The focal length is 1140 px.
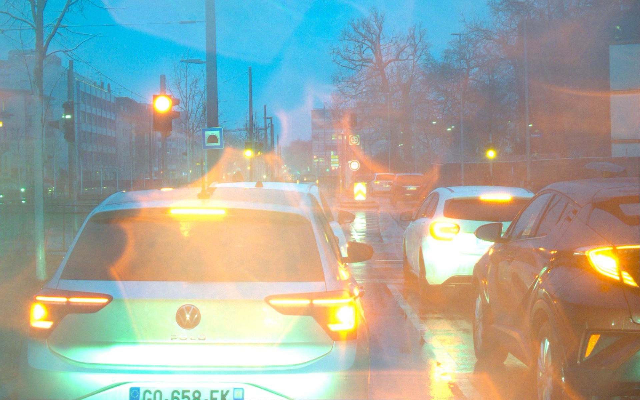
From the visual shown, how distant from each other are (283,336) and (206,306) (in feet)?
1.22

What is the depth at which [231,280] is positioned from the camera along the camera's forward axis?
5193 millimetres

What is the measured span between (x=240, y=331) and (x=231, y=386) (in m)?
0.25

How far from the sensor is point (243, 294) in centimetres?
519

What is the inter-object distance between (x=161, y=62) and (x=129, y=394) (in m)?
27.0

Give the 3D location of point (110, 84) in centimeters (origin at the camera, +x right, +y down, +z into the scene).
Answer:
(-569, -303, 3127)

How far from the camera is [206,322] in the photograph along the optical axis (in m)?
5.15

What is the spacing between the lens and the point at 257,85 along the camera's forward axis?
31.7 metres

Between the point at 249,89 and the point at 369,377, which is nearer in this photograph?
the point at 369,377

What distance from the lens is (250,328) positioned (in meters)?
5.17

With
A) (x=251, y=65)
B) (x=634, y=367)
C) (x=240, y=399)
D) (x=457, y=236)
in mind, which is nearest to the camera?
(x=240, y=399)

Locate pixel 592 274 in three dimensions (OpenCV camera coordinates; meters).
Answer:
(1.52, 0.43, 6.32)

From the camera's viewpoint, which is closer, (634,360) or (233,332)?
(233,332)

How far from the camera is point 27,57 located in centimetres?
1448

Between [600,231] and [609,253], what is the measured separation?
0.13m

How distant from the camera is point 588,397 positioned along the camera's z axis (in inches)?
240

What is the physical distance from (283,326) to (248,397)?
0.35 m

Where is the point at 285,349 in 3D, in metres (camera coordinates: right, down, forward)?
(-0.15, 0.69, 5.19)

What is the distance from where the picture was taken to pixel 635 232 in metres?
6.18

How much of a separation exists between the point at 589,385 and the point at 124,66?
26.4 metres

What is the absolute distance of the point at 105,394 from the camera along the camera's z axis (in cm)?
512

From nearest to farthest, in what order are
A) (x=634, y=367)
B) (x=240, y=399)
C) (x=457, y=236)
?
(x=240, y=399)
(x=634, y=367)
(x=457, y=236)

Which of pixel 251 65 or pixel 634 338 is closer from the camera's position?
pixel 634 338
